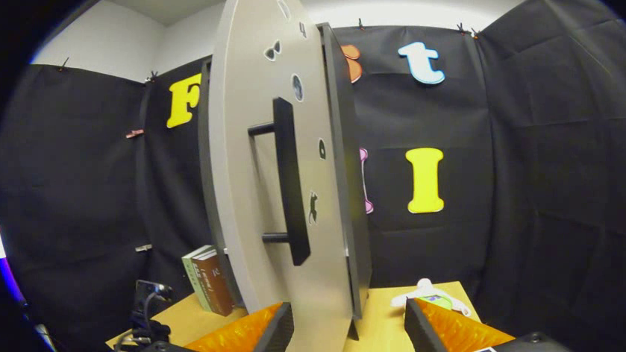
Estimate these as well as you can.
Could you estimate how far the spot at (448,317) is from the camera? [inches] Answer in JSON.
Answer:
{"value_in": 3.6}
What is the distance between the camera and the spot at (482,262)? [inches] Answer in JSON.
Answer:
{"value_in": 33.5}
From the spot at (448,317), how far is the spot at (222,189)? [inches] Answer in JSON.
Answer:
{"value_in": 6.7}
Ranking the spot at (482,189) and the spot at (222,189) by distance from the camera, which comes out farther? Answer in JSON.
Answer:
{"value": "spot at (482,189)"}
From the spot at (221,262), how far is the spot at (483,193)? [inches] Answer in JSON.
Answer:
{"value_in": 41.2}
how far away is the spot at (300,78) from the camera in this shot
[inches] Answer in JSON.
Answer:
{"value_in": 12.9}
